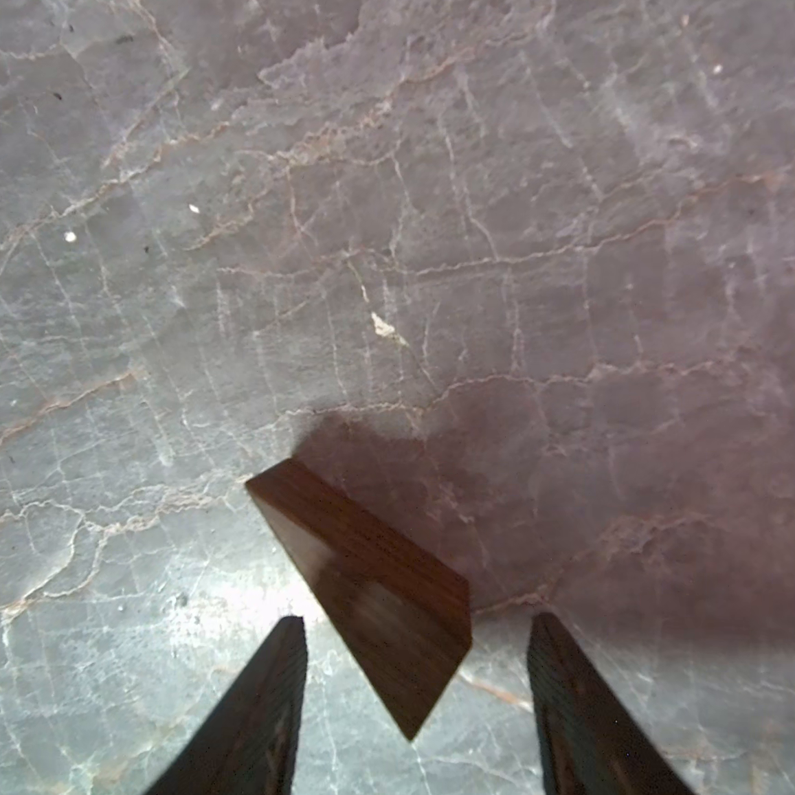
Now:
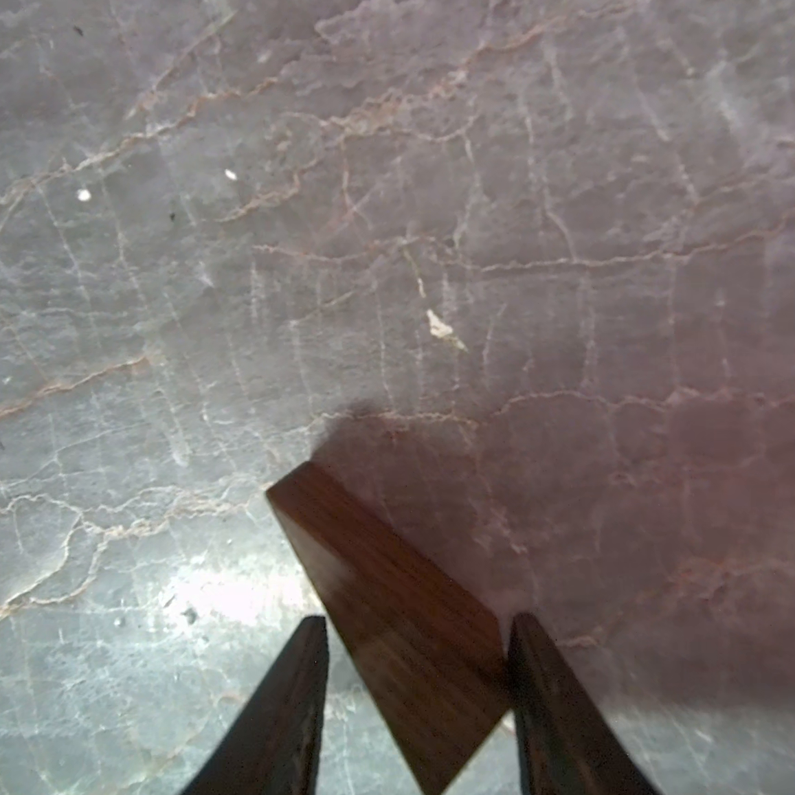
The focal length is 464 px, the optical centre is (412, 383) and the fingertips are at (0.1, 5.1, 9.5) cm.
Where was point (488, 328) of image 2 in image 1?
[425, 325]
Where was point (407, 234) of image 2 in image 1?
[350, 248]
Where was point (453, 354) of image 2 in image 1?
[397, 350]
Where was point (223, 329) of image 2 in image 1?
[196, 343]
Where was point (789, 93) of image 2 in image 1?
[675, 96]
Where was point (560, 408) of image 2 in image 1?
[494, 391]
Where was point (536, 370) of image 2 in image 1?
[470, 358]
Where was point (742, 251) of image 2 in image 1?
[644, 239]
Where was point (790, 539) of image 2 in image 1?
[708, 493]
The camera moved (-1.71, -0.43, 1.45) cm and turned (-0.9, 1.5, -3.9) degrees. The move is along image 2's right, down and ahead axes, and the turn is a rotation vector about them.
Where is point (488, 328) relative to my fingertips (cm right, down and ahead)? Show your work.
Same point in image 1: (425, 325)
Lens distortion: small
Without the rotation = (425, 325) rotated by (0.9, -1.5, 3.9) degrees = (417, 318)
Shift in x = 417 - 488 = -71 px
Pixels from centre = 417 - 412 = 5 px
Depth = (focal length * move right - pixels from centre * move ahead) / shift = (464 * (-1.71) - 5 * 1.45) / (-71) = (-793.44 - 7.25) / (-71) = -800.69 / (-71) = 11.3 cm
Right of the camera = (x - centre x) * depth / focal length = (488 - 412) * 11.3 / 464 = 1.9 cm
Down from the camera = (y - centre y) * depth / focal length = (328 - 383) * 11.3 / 464 = -1.3 cm
From the fingertips = (right, down, depth) - fingertips = (1.9, -1.3, 11.3) - (0.1, 5.1, 9.5) = (1.8, -6.4, 1.8) cm
If I closed now, would that point be between the fingertips? no
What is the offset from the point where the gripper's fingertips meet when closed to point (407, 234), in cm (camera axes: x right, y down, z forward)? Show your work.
Same point in image 1: (350, 248)
Lens distortion: small
Without the rotation = (350, 248) rotated by (0.9, -1.5, 3.9) degrees = (347, 235)
Shift in x = 347 - 407 = -60 px
Pixels from centre = 347 - 412 = -65 px
Depth = (focal length * move right - pixels from centre * move ahead) / shift = (464 * (-1.71) - (-65) * 1.45) / (-60) = (-793.44 - (-94.25)) / (-60) = -699.19 / (-60) = 11.7 cm
Right of the camera ≈ -0.1 cm
Down from the camera ≈ -3.5 cm
From the fingertips = (right, down, depth) - fingertips = (-0.1, -3.5, 11.7) - (0.1, 5.1, 9.5) = (-0.2, -8.6, 2.2) cm
If I closed now, would that point be between the fingertips? no
